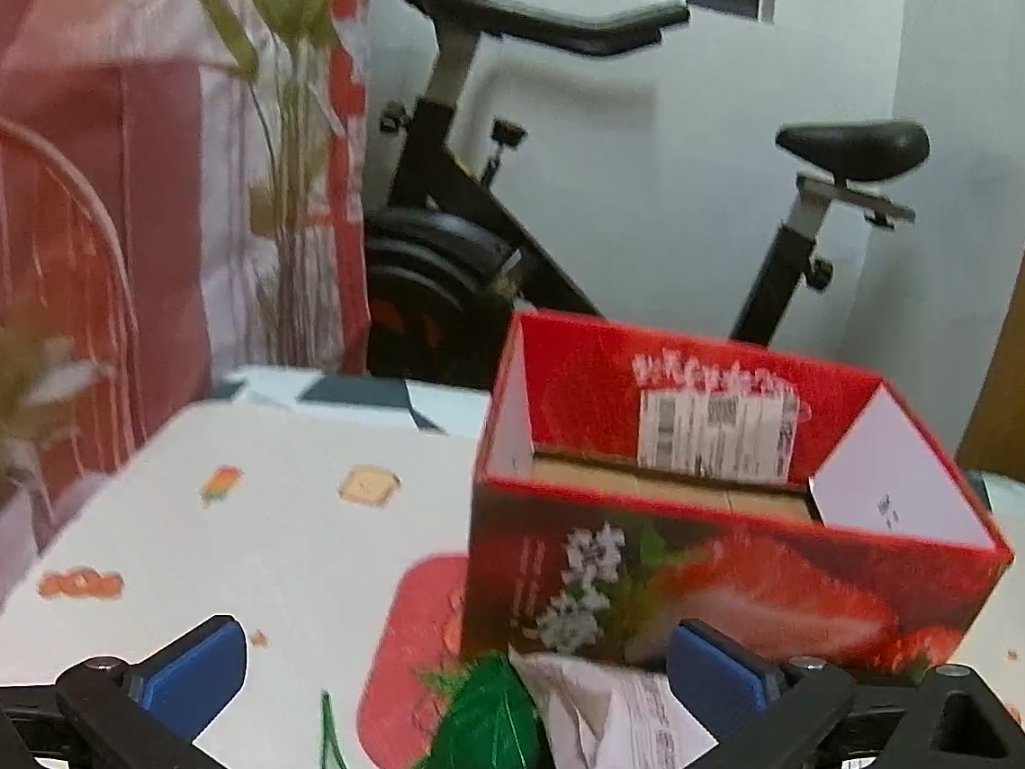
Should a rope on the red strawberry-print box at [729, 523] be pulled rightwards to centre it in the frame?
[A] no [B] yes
A
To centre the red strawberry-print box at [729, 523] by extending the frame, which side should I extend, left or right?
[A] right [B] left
A
